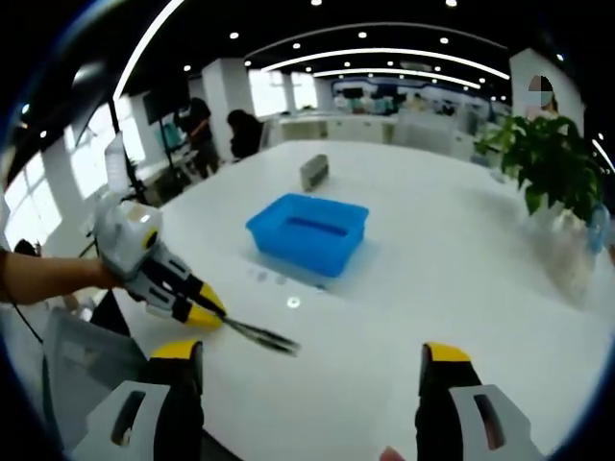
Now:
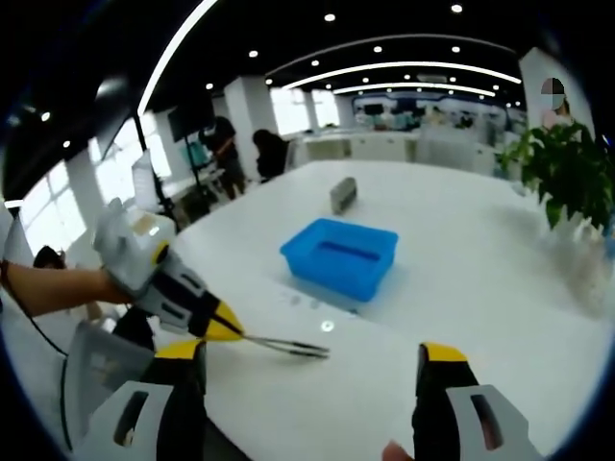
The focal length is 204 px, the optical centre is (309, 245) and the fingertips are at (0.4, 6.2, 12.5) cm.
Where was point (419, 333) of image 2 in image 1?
[393, 312]
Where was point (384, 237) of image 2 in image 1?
[354, 212]
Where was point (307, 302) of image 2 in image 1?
[273, 277]
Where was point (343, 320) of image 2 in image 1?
[310, 296]
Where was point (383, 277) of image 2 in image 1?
[353, 252]
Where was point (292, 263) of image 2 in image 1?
[258, 238]
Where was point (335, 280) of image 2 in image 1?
[302, 255]
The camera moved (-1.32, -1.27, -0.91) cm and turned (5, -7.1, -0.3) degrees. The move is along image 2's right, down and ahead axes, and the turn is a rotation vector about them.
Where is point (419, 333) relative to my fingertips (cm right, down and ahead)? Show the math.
Match in image 1: (393, 312)
Lens distortion: too large to triangulate
Depth by eye ≈ 22.0 cm
Right of the camera ≈ 14.3 cm
Down from the camera ≈ 11.5 cm
From the fingertips = (right, down, depth) - fingertips = (14.3, 11.5, 22.0) - (0.4, 6.2, 12.5) = (13.9, 5.3, 9.5) cm
Between the fingers? no
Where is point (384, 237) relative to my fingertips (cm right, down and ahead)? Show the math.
Match in image 1: (354, 212)
Lens distortion: small
With the camera's turn undone = (354, 212) rotated by (-5, 7.1, 0.3) degrees = (381, 230)
Shift in y = 230 - 237 = -7 px, too small to triangulate
Depth by eye ≈ 33.5 cm
Right of the camera ≈ 12.9 cm
Down from the camera ≈ -1.3 cm
From the fingertips = (right, down, depth) - fingertips = (12.9, -1.3, 33.5) - (0.4, 6.2, 12.5) = (12.5, -7.5, 21.0) cm
Between the fingers? no
